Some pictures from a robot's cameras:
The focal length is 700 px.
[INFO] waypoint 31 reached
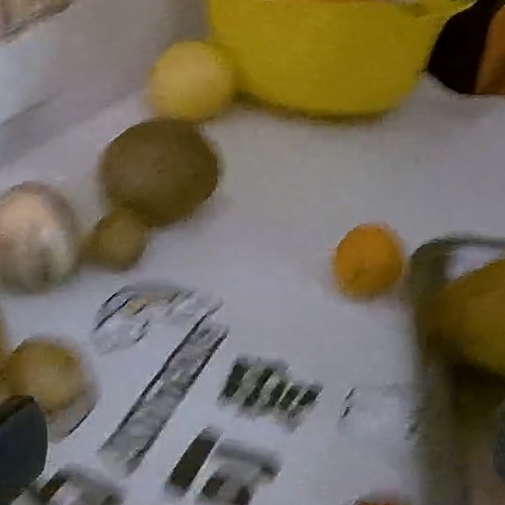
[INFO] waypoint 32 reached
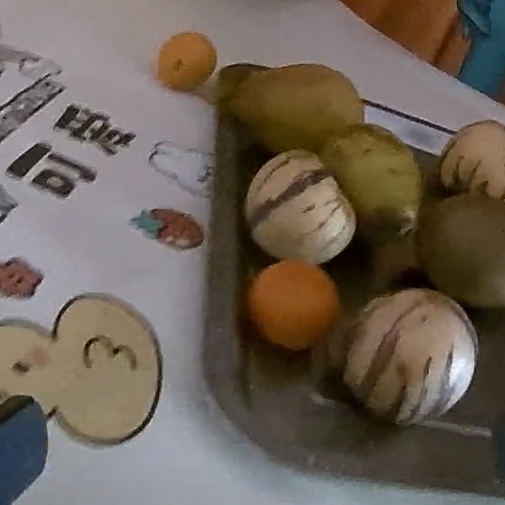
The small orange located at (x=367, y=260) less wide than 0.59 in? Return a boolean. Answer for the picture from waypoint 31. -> false
